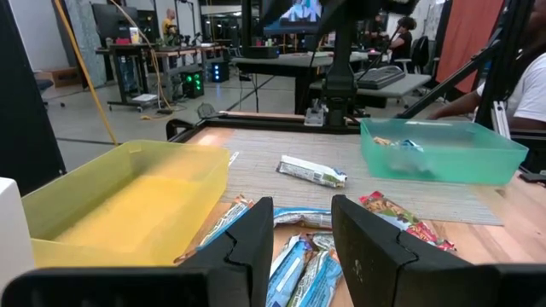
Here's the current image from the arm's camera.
(1) Could you estimate how far the spot at x=61, y=62 is from the camera?
Solution: 5.318 meters
(2) Is the bars at x=293, y=264 less than 0.4 meters away from where the picture was taken? Reply YES or NO.
Solution: YES
(3) Measure how far the spot at x=284, y=121 and the bars at x=293, y=264 are from each other.
Solution: 0.549 meters
(4) the spot at x=361, y=184 or the spot at x=521, y=254 nearer to camera
Solution: the spot at x=521, y=254
(5) Check whether the distance from the camera to the spot at x=409, y=266 is below 0.11 meters. Reply YES or NO.
Solution: YES
